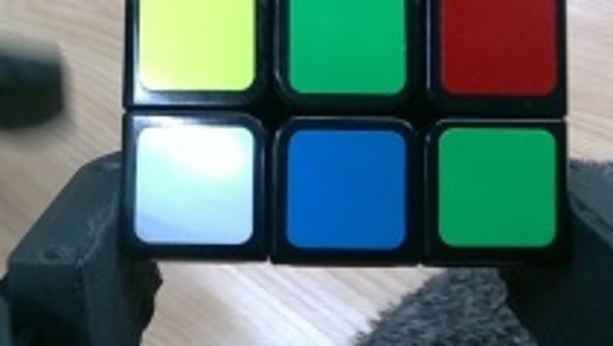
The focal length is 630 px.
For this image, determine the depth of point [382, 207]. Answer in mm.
82 mm
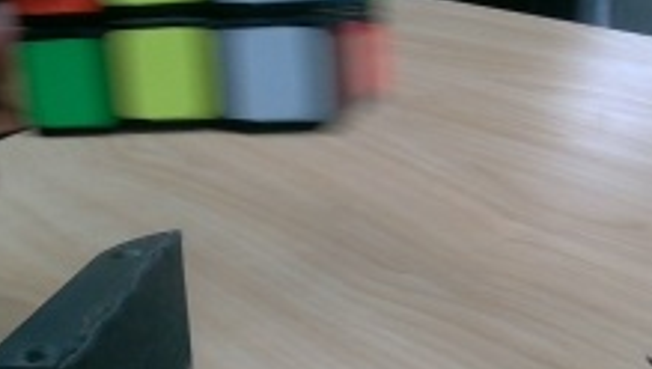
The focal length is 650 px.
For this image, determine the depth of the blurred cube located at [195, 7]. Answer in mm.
105 mm
